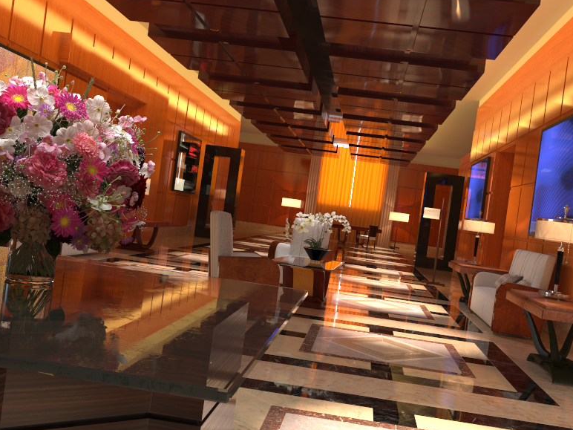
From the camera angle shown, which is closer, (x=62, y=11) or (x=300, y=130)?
(x=62, y=11)

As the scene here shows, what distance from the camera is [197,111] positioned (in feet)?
56.3

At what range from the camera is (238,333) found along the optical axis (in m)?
1.64

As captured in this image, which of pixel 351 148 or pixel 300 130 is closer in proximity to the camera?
pixel 300 130

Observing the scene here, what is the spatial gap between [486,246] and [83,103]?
11.2 meters

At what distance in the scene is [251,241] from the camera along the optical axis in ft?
61.8

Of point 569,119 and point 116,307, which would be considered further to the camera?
point 569,119

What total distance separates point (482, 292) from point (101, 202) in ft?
22.7

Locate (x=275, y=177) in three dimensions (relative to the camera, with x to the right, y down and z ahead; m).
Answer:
(-0.47, -1.68, 29.20)

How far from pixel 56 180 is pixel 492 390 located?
368cm

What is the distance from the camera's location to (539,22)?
9.32 metres

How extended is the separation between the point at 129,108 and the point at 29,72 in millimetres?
4244

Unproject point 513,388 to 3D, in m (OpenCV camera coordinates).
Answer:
(1.63, 1.25, 4.68)

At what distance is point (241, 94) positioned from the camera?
13.6 metres

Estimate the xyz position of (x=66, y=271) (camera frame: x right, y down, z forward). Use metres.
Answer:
(-0.78, 0.20, 2.36)

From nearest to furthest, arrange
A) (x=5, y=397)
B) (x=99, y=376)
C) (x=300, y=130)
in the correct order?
(x=99, y=376)
(x=5, y=397)
(x=300, y=130)

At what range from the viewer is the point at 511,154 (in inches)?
477

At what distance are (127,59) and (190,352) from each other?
1143 centimetres

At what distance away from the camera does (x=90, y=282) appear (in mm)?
2171

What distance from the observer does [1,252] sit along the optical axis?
106 inches

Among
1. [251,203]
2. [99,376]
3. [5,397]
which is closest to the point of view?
[99,376]

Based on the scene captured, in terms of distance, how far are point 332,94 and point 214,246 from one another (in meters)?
11.7

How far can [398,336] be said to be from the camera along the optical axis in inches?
245
